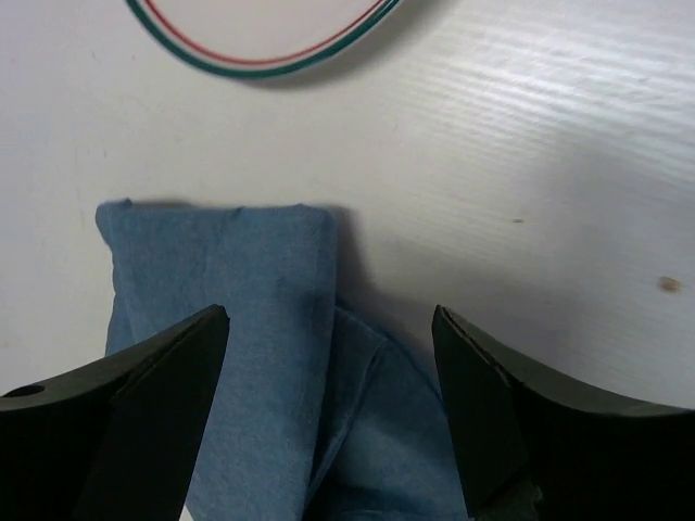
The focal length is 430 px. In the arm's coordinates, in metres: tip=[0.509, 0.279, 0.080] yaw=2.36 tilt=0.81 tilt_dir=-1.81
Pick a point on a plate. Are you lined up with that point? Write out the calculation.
Plate: at (237, 38)
Where the gripper would land if lowered straight down: (393, 279)
Error right in the picture ≈ -0.073 m
Error up in the picture ≈ 0.109 m
Picture right, in the arm's axes = (cos(yaw), sin(yaw)) = (cos(2.36), sin(2.36)) = (-0.710, 0.704)
Picture up, in the arm's axes = (-sin(yaw), cos(yaw)) = (-0.704, -0.710)
Move = error right × picture right + error up × picture up = -0.073 × (-0.710, 0.704) + 0.109 × (-0.704, -0.710) = (-0.025, -0.129) m
New position = tip + move = (0.509, 0.279) + (-0.025, -0.129) = (0.484, 0.150) m
Distance to move = √((-0.025)² + (-0.129)²) = 0.131 m
Lined up (within 0.02 m)? 0.131 ≥ 0.02, so no
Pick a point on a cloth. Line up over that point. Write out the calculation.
Cloth: at (327, 428)
Where the gripper would land if lowered straight down: (393, 279)
Error right in the picture ≈ -0.017 m
Error up in the picture ≈ -0.065 m
Picture right, in the arm's axes = (cos(yaw), sin(yaw)) = (cos(2.36), sin(2.36)) = (-0.710, 0.704)
Picture up, in the arm's axes = (-sin(yaw), cos(yaw)) = (-0.704, -0.710)
Move = error right × picture right + error up × picture up = -0.017 × (-0.710, 0.704) + (-0.065) × (-0.704, -0.710) = (0.058, 0.034) m
New position = tip + move = (0.509, 0.279) + (0.058, 0.034) = (0.567, 0.313) m
Distance to move = √(0.058² + 0.034²) = 0.067 m
Lined up already (within 0.02 m)? 0.067 ≥ 0.02, so no
